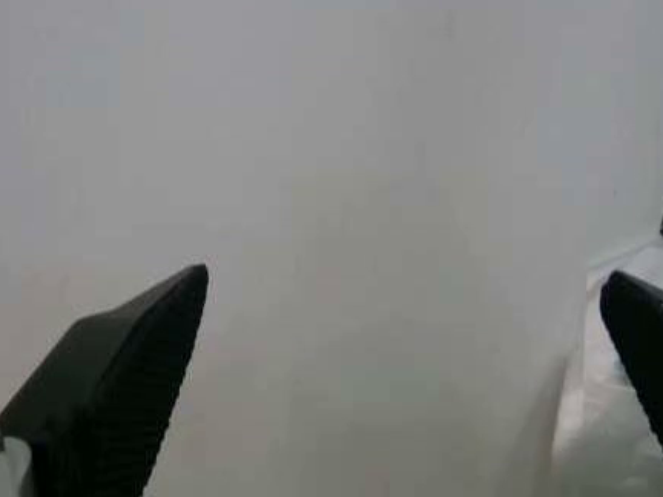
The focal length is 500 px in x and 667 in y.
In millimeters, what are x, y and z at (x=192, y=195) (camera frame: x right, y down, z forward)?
(-123, -34, 456)

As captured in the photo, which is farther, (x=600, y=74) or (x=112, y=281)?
(x=112, y=281)

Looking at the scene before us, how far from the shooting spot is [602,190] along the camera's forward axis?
0.416m

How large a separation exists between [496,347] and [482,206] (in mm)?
99

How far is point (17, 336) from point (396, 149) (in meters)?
0.387

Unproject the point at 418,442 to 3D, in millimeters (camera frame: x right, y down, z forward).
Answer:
(84, 141, 469)

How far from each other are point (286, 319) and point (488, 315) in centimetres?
18.6

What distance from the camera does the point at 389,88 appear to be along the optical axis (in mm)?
424

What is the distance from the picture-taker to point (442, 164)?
1.405 ft

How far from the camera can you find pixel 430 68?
41.7 centimetres

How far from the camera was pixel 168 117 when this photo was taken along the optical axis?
0.447 meters

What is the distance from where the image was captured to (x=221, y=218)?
45.7 cm

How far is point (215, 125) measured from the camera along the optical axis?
444 mm

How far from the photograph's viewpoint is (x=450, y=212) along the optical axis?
43.3cm

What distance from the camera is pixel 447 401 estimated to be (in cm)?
45.9

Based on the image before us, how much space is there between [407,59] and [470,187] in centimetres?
9.8

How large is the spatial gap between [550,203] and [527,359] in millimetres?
109

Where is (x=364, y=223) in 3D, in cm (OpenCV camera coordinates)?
(3.0, -1.6, 44.3)

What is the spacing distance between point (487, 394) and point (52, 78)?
44.1 cm
